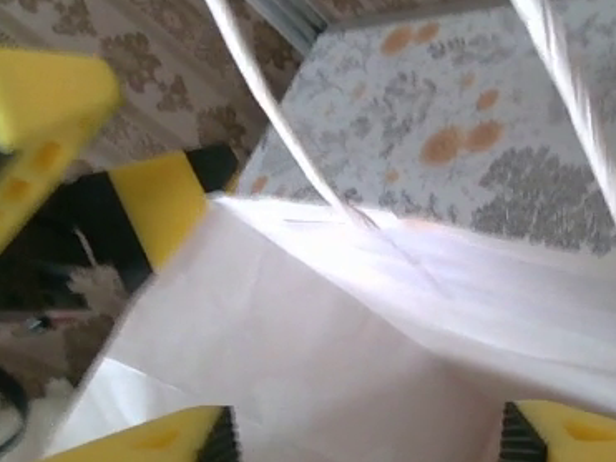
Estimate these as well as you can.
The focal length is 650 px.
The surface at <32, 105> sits 17.7 cm from the camera.
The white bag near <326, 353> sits 24.0 cm from the camera.
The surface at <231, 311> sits 21.2 cm from the camera.
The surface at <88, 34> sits 69.3 cm from the camera.
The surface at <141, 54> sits 73.2 cm from the camera.
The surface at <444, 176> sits 52.3 cm from the camera.
